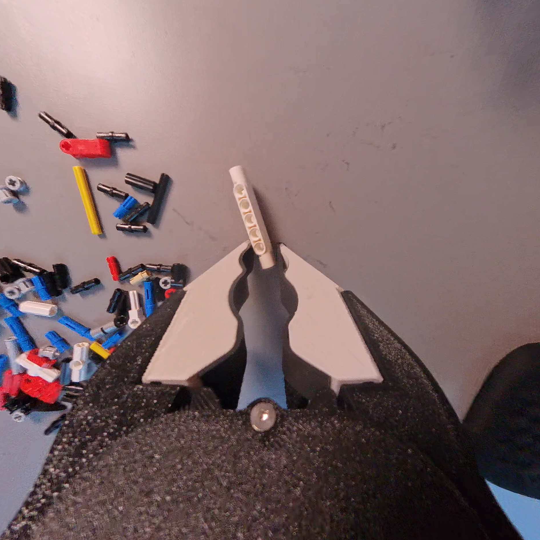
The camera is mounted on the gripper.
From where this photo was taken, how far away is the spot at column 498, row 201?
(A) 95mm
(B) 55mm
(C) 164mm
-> C
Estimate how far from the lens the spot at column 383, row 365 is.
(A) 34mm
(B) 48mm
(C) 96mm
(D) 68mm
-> D
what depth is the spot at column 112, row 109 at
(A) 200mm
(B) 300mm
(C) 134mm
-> C
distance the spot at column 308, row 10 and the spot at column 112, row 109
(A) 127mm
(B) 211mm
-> A
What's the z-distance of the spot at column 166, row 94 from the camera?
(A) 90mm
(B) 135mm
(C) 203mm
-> B
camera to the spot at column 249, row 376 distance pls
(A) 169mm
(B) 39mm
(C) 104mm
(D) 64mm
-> A
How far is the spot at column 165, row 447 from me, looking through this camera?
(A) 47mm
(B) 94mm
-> A
